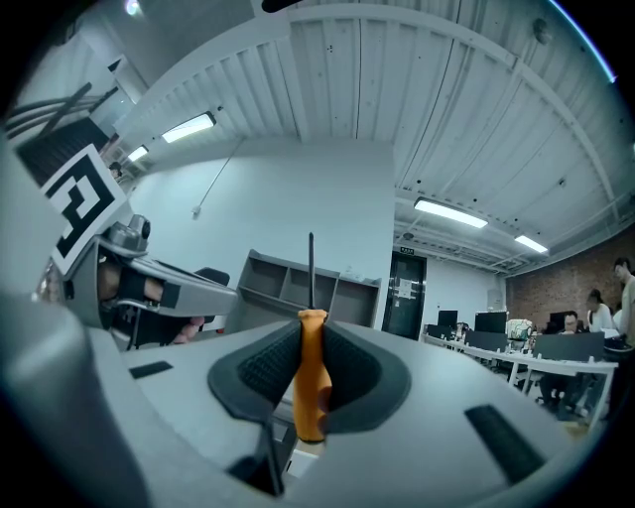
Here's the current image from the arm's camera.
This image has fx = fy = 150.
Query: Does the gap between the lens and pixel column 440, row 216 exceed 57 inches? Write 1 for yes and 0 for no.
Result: 1
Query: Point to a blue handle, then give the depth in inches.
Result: not in view
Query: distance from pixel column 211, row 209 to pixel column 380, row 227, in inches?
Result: 63.6
